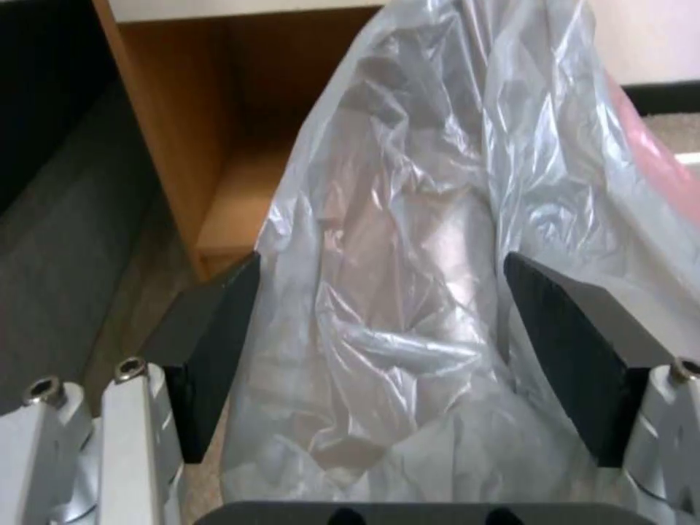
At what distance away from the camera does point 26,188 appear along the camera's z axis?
0.36m

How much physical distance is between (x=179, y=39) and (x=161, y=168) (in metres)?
0.12

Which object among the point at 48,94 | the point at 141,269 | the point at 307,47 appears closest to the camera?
the point at 48,94

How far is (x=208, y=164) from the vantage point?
50.9 centimetres

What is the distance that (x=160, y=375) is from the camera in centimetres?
8.2

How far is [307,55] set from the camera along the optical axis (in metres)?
0.61

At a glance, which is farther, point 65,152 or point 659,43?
point 659,43

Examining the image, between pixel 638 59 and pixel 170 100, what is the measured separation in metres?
0.79

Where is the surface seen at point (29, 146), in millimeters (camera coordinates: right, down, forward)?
(-310, -86, 341)

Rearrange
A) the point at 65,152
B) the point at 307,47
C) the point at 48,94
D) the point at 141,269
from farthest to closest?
the point at 307,47, the point at 141,269, the point at 65,152, the point at 48,94

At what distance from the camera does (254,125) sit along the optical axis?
60.4 cm

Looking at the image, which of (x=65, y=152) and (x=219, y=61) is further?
(x=219, y=61)

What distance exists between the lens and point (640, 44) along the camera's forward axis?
24.88 inches

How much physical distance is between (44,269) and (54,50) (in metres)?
0.17

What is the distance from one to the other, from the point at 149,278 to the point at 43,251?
0.445 ft

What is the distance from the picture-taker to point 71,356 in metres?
0.42

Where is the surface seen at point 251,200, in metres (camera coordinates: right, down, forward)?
(-0.139, -0.067, 0.501)

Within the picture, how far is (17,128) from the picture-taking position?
0.32 m

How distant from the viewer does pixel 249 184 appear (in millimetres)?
519

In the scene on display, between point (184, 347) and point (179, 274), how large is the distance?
47.0cm

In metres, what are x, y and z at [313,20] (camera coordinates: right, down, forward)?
(-0.062, -0.303, 0.589)

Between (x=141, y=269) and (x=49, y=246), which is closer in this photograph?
(x=49, y=246)

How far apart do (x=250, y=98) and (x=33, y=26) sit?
348 mm
